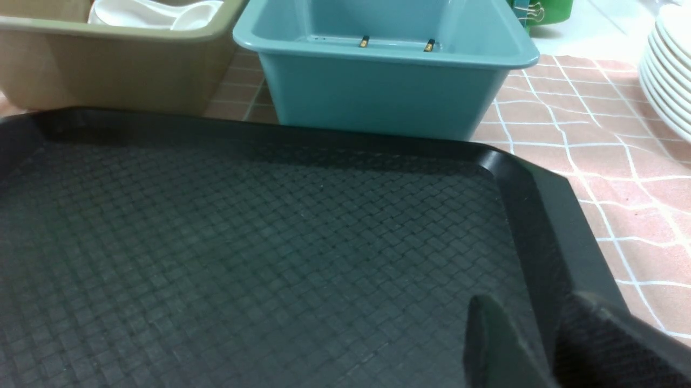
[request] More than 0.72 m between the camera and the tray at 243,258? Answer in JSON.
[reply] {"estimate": false}
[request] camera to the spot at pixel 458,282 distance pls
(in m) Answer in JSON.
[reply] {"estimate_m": 0.302}
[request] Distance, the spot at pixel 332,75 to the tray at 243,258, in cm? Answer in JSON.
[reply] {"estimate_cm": 15.7}
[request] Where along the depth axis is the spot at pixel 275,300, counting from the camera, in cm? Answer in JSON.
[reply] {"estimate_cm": 28.5}
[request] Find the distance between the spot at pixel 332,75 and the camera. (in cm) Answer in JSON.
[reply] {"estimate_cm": 37.4}
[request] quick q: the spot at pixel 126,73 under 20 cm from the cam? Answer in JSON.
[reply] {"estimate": false}
